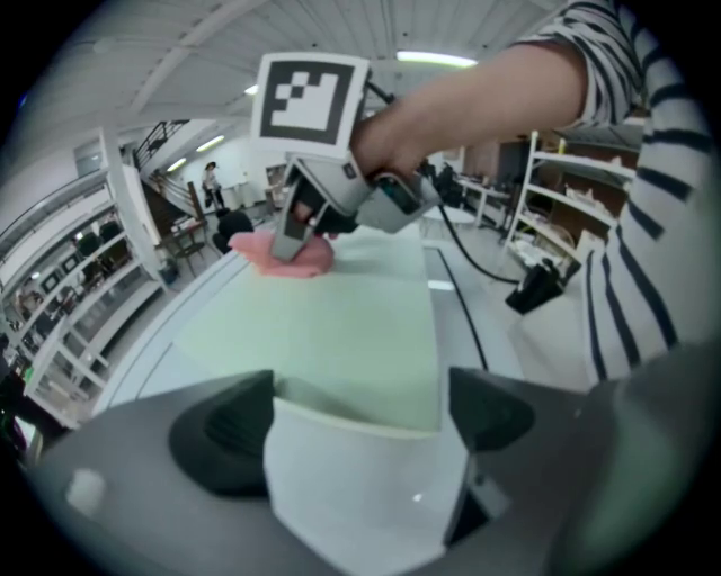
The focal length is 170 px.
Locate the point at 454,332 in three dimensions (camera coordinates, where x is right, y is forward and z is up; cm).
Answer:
(11.5, 19.5, -5.5)

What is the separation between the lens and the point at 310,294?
0.424ft

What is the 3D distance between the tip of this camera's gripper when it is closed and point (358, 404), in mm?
32

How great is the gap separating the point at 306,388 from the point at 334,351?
27 millimetres

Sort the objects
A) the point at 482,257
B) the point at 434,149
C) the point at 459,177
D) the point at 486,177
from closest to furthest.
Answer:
1. the point at 434,149
2. the point at 482,257
3. the point at 486,177
4. the point at 459,177

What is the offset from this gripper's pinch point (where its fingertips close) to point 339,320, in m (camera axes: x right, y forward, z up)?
(-0.024, 0.004, 0.032)

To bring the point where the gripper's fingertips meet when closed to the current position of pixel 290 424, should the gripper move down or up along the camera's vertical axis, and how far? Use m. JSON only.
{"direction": "down", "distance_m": 0.067}

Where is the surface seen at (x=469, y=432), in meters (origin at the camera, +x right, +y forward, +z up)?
(0.048, 0.055, -0.065)

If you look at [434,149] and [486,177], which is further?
[486,177]

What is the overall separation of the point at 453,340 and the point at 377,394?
0.14 meters

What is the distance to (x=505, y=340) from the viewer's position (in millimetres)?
176

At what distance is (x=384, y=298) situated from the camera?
123 millimetres

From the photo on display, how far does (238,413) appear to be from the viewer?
0.146 feet

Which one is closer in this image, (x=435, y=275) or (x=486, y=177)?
(x=435, y=275)

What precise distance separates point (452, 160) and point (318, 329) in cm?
614.9

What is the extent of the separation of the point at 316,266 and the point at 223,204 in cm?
514.3

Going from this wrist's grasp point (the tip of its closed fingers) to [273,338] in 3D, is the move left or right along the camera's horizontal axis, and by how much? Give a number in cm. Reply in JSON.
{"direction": "left", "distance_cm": 7.0}

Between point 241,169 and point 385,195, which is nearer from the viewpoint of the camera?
point 385,195

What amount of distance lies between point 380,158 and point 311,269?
129 mm

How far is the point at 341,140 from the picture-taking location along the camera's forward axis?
3.04 inches

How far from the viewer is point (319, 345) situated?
4.09 inches

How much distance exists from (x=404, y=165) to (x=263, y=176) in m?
5.23

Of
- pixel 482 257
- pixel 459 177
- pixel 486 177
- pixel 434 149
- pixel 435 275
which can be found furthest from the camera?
pixel 459 177

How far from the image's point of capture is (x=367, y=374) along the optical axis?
3.69 inches

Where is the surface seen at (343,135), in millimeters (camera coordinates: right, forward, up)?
(-11, 75, 86)

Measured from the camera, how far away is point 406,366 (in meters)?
0.10

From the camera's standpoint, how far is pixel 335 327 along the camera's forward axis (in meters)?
0.11
